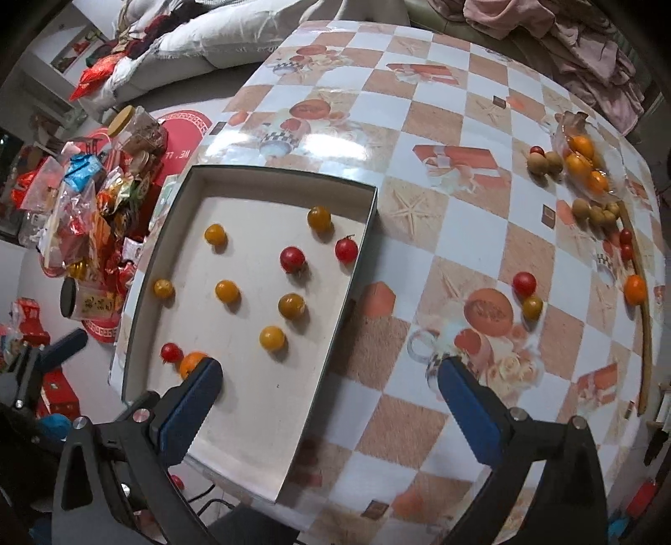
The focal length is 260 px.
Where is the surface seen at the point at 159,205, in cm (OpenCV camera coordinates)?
(-37.1, -17.6, 45.6)

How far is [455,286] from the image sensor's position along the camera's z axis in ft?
0.678

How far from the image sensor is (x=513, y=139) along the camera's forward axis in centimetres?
21.5

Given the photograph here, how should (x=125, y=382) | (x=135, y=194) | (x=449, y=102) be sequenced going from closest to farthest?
(x=125, y=382) → (x=449, y=102) → (x=135, y=194)

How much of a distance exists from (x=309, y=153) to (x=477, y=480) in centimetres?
38.4

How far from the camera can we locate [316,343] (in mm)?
216

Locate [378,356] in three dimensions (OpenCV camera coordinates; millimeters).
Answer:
(41, 59, 209)

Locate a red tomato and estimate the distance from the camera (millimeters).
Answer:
(524, 283), 179 millimeters

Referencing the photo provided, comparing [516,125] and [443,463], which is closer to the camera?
[443,463]

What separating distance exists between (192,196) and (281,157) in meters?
0.113

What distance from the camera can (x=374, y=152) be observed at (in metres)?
0.240

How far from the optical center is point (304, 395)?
21.0 centimetres

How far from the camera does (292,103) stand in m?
0.273

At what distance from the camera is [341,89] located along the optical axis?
0.265 m

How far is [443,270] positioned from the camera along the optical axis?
211 millimetres

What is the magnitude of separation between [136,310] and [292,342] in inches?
6.91

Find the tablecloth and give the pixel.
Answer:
(419, 126)

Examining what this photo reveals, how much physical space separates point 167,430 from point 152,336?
24.0 cm

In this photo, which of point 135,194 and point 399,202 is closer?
point 399,202
